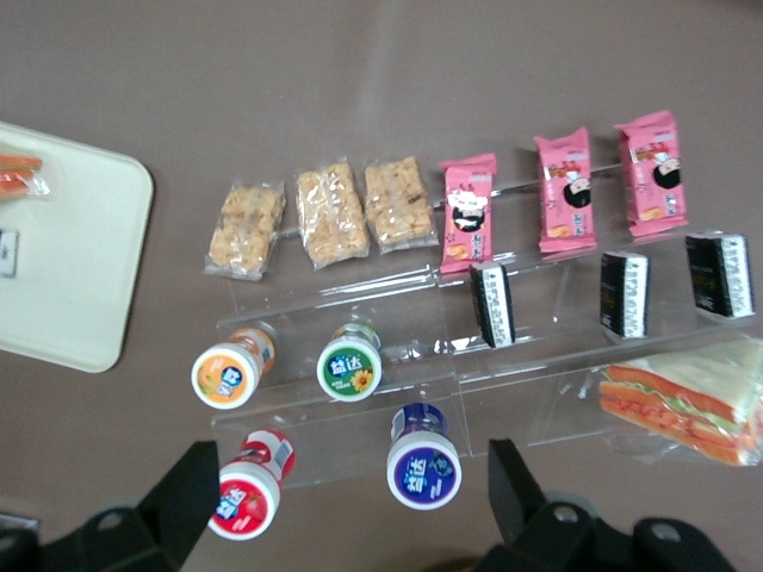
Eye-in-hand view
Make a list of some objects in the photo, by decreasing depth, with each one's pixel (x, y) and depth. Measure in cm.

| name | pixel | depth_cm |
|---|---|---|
| white tray | [68, 299] | 56.1 |
| clear plastic display stand | [541, 389] | 56.0 |
| pink snack packet | [467, 240] | 48.2 |
| pink snack packet | [565, 181] | 47.1 |
| pink snack packet | [649, 145] | 46.9 |
| wrapped sandwich | [707, 399] | 32.0 |

